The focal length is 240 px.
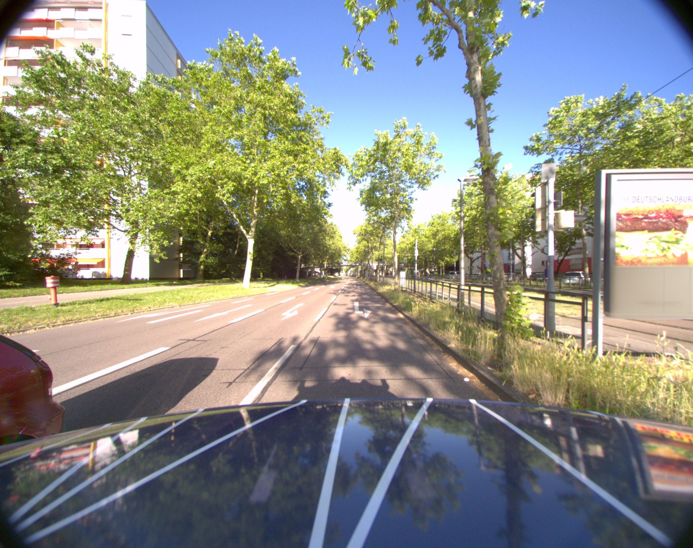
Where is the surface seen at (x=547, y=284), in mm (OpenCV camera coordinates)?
(4554, 167, 5559)

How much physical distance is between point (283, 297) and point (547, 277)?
639 inches

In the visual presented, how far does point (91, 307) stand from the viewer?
35.9 feet

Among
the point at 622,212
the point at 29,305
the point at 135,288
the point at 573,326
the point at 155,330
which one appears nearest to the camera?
the point at 622,212

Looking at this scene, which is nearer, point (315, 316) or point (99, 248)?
point (315, 316)

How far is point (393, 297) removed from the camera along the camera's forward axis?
1300 centimetres

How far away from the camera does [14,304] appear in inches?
435

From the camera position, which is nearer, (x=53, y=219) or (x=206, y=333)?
(x=206, y=333)

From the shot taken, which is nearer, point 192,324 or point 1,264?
point 192,324

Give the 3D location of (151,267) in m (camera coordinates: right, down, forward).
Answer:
(-28.47, -1.33, 35.38)

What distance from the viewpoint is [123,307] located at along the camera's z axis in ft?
37.2

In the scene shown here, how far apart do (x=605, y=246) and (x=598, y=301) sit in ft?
2.40

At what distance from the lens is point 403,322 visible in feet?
26.5

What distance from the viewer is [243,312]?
11.7m

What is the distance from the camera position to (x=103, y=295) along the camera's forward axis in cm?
1463

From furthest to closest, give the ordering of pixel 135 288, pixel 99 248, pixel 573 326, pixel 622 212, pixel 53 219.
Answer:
pixel 99 248
pixel 135 288
pixel 53 219
pixel 573 326
pixel 622 212

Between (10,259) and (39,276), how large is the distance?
3.46m

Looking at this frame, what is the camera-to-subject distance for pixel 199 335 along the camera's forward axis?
290 inches

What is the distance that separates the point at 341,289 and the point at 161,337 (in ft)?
65.9

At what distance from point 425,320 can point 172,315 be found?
10909 mm

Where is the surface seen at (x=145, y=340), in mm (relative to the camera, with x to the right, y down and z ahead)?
(-5749, 1800, 6915)

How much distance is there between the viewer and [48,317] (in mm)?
8836

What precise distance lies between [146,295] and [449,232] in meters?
38.5
